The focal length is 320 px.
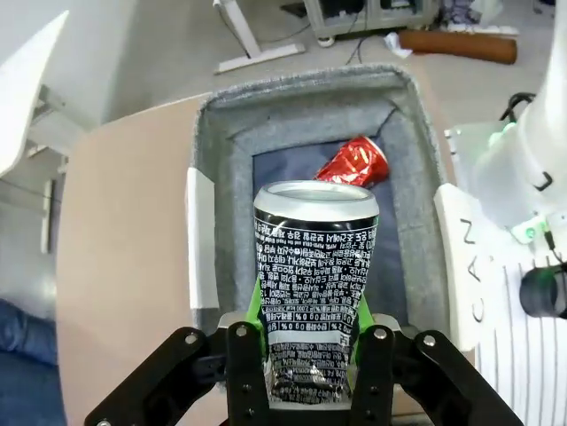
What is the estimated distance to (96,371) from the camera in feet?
1.131

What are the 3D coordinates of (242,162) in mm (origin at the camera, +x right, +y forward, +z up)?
(-41, 380, 68)

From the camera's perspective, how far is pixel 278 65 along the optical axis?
1.311 metres

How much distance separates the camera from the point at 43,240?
1.365m

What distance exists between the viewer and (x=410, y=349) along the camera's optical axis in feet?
0.333

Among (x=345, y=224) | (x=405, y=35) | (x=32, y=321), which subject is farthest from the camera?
(x=405, y=35)

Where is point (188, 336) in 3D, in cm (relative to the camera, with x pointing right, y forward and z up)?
(-3.1, 10.5, -4.1)

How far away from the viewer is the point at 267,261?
0.109 m

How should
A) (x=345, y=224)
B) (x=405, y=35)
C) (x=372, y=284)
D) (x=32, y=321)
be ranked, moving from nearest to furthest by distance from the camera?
1. (x=345, y=224)
2. (x=372, y=284)
3. (x=32, y=321)
4. (x=405, y=35)

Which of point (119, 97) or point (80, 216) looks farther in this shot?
point (119, 97)

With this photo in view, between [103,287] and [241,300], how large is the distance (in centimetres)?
19.7

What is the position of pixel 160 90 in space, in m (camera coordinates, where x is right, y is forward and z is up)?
(-0.566, 1.418, 0.634)

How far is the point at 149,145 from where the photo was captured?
17.03 inches

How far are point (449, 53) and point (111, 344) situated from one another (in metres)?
1.428

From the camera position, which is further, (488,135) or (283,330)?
(488,135)

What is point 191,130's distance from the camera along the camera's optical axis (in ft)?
1.405

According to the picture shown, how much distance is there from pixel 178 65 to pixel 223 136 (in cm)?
135.1

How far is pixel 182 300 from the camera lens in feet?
1.176

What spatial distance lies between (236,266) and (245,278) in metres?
0.016

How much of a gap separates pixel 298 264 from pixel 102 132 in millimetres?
479

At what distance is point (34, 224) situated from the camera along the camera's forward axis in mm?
1401

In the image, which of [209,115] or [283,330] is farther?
[209,115]

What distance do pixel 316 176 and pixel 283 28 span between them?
130.7 cm
